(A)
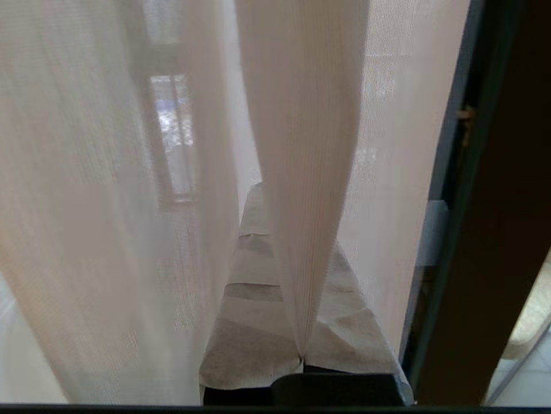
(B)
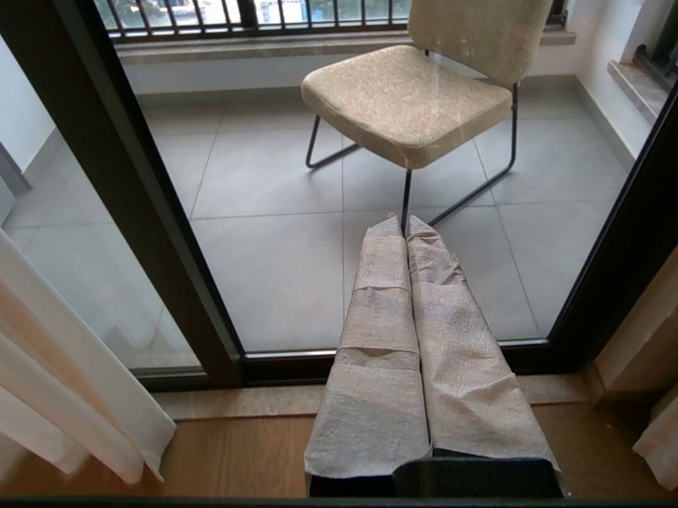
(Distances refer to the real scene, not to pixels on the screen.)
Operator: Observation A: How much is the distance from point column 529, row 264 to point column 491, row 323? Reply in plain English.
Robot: The segment joining point column 529, row 264 and point column 491, row 323 has a length of 7.0cm.
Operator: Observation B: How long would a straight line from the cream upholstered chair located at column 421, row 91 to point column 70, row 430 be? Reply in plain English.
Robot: Taking depth into account, the cream upholstered chair located at column 421, row 91 and point column 70, row 430 are 117.4cm apart.
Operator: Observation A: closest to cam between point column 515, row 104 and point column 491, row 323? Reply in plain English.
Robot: Between point column 515, row 104 and point column 491, row 323, the one more in the foreground is point column 515, row 104.
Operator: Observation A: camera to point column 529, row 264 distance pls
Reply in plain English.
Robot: From where the picture was taken, point column 529, row 264 is about 33.1cm away.
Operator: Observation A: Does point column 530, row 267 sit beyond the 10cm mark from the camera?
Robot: Yes.
